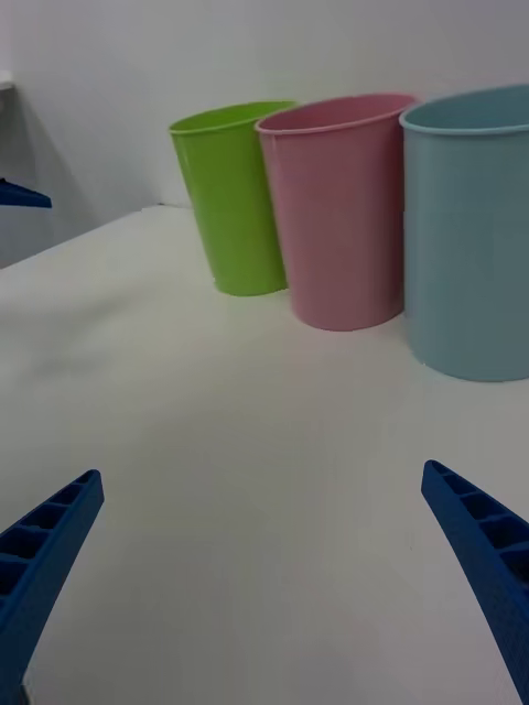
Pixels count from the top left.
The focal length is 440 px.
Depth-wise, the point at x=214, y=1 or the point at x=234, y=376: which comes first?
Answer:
the point at x=234, y=376
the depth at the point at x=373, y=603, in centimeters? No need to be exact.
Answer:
27 centimetres
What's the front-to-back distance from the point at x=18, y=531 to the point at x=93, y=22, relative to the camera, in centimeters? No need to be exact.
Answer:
76 centimetres
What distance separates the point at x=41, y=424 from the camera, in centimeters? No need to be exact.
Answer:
47 centimetres
